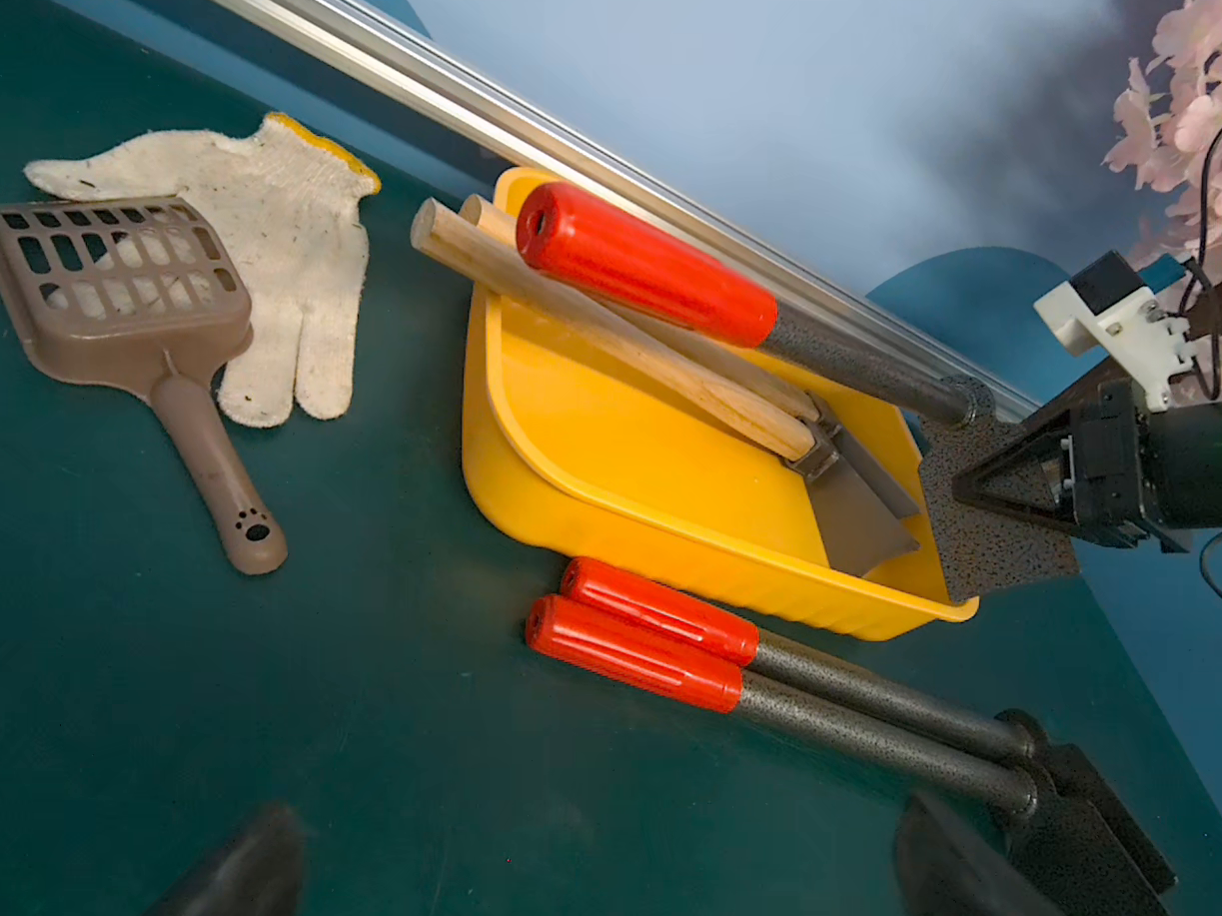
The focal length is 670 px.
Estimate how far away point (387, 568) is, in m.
0.293
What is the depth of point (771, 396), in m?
0.484
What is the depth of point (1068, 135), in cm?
52.2
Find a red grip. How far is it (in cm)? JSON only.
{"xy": [584, 241], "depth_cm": 26.3}
